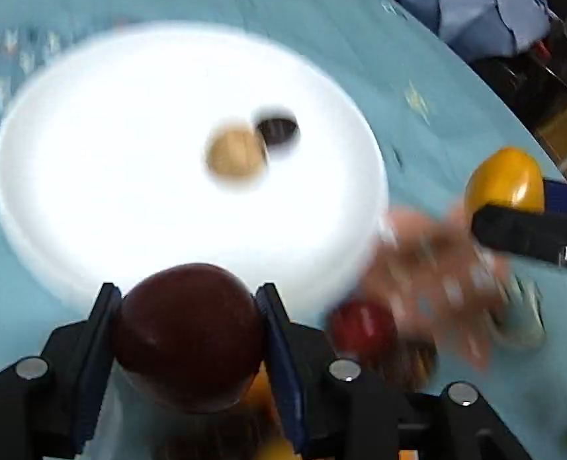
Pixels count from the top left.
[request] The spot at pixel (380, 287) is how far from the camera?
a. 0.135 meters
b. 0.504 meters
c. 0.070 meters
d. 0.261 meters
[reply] d
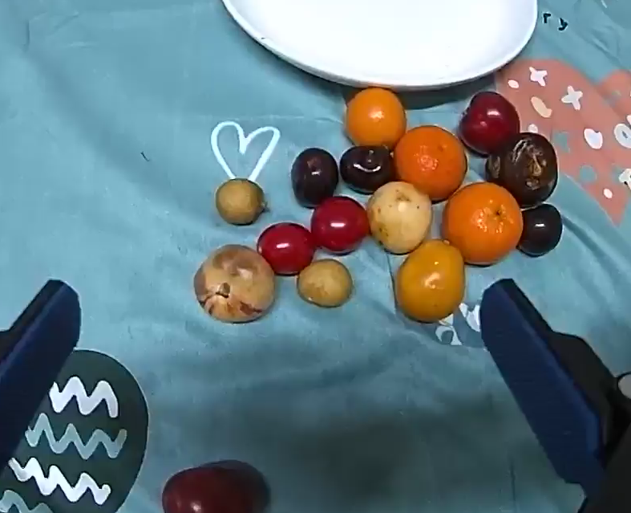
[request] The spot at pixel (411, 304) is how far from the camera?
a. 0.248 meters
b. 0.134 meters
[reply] a
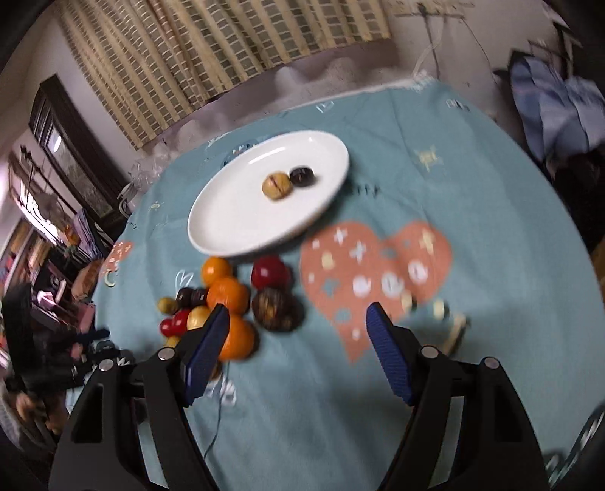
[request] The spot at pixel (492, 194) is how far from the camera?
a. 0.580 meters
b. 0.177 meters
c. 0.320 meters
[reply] b
